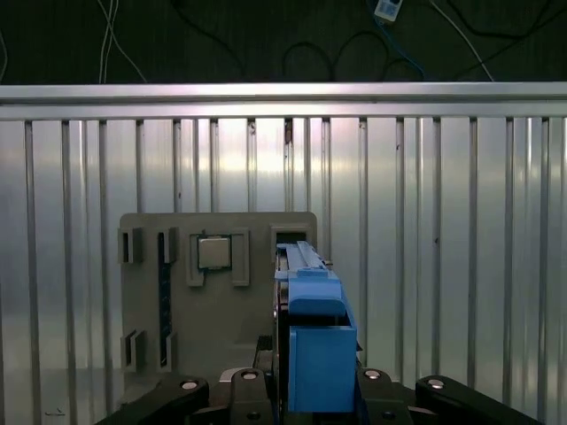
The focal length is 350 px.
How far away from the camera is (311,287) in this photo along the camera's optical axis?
0.12 m

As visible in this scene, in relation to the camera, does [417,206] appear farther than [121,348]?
Yes

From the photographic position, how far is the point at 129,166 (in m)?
0.38

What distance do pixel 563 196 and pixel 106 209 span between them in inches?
19.70

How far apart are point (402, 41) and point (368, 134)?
1.03 metres

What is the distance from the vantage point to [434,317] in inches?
15.24

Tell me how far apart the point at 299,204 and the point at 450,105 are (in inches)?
7.65

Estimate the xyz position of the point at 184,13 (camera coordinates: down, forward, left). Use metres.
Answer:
(-0.697, 1.196, 0.332)

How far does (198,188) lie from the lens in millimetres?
380

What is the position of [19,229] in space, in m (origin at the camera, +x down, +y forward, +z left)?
(0.014, 0.378, 0.284)

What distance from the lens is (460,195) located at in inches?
15.00

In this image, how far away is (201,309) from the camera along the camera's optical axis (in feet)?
1.22

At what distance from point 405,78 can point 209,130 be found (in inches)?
41.30

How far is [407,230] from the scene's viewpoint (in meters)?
0.38

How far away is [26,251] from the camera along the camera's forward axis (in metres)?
0.38

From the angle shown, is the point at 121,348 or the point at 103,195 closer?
the point at 121,348

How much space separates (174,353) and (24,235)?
20.8 cm

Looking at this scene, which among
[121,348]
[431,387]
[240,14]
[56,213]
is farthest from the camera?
[240,14]

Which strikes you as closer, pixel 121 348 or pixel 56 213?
pixel 121 348

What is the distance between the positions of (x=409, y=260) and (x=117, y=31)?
4.208 ft

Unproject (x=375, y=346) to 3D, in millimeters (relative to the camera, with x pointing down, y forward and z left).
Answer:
(142, 383, -103)

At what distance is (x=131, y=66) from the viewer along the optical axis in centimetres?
120.6

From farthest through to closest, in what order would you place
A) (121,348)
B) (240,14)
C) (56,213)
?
(240,14), (56,213), (121,348)
